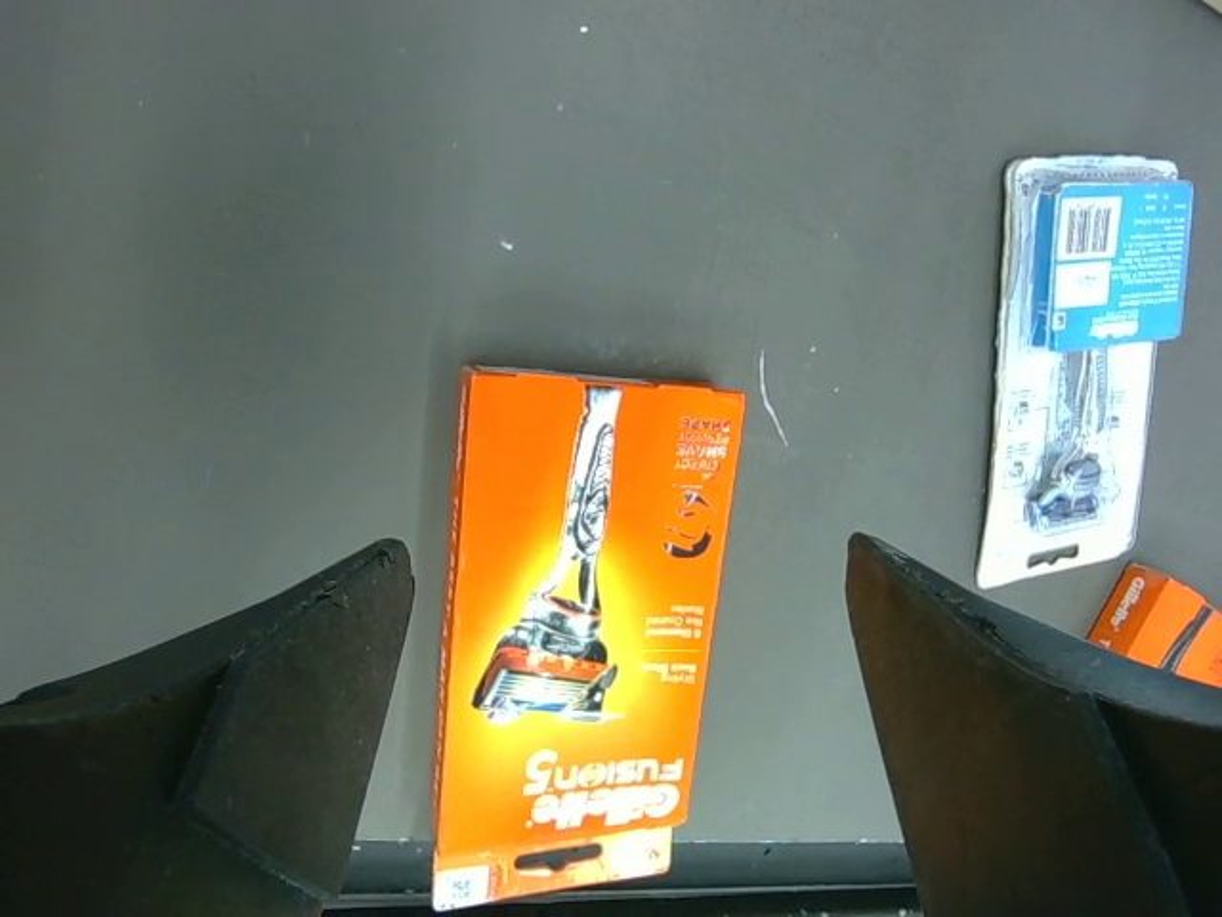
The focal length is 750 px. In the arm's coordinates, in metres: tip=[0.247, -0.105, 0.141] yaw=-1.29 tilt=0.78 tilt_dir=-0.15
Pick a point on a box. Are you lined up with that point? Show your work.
Box: pixel (592, 482)
Going straight down, the gripper lands at: (507, 465)
Offset right in the picture ≈ 0.030 m
Offset up in the picture ≈ -0.009 m
Picture right, in the arm's axes = (cos(yaw), sin(yaw)) = (cos(-1.29), sin(-1.29)) = (0.277, -0.961)
Picture up, in the arm's axes = (-sin(yaw), cos(yaw)) = (0.961, 0.277)
Move = offset right × picture right + offset up × picture up = 0.030 × (0.277, -0.961) + (-0.009) × (0.961, 0.277) = (0.000, -0.031) m
New position = tip + move = (0.247, -0.105) + (0.000, -0.031) = (0.247, -0.136) m
Length of the move = √(0.000² + (-0.031)²) = 0.031 m
Lined up (within 0.02 m)? 0.031 ≥ 0.02, so no
